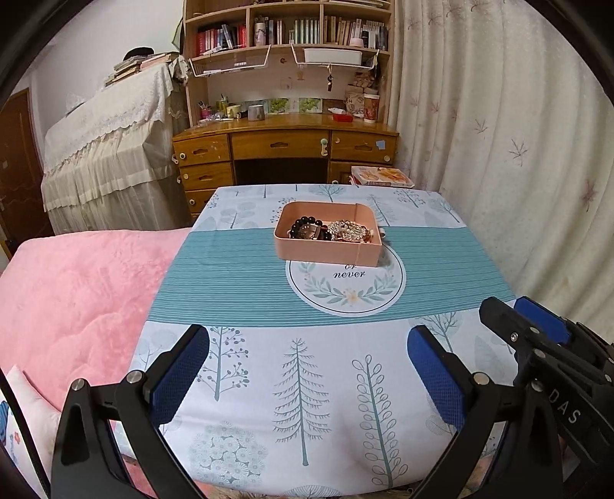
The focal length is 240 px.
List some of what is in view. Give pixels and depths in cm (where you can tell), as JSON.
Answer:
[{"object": "black bead bracelet", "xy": [305, 225]}, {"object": "pink open box", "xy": [326, 251], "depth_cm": 38.8}, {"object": "pink blanket", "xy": [76, 299]}, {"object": "covered piano", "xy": [107, 146]}, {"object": "tree-print cloth", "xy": [307, 384], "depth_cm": 25.3}, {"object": "curtain", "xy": [499, 115]}]

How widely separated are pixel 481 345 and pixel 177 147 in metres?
1.439

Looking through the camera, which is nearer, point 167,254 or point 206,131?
point 167,254

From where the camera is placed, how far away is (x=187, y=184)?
47.00 inches

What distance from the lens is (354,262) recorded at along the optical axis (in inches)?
15.61

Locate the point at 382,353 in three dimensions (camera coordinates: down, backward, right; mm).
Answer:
(121, -280, 101)

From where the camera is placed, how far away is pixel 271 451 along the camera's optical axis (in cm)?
19.1

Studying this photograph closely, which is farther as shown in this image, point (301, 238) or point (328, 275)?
point (301, 238)

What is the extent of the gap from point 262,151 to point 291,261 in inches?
35.26

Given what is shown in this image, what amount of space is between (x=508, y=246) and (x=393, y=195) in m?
0.352

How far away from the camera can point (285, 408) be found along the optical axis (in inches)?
9.07

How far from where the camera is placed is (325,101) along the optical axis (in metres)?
1.330

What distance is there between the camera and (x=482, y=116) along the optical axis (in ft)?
1.538

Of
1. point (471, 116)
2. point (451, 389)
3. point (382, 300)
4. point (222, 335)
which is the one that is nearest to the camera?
point (451, 389)

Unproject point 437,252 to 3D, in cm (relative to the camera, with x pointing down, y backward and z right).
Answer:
(-1.6, -42.6, 26.6)

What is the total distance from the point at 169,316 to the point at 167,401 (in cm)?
30.3

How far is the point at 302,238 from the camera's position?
0.436m

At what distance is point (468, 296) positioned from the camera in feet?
1.127
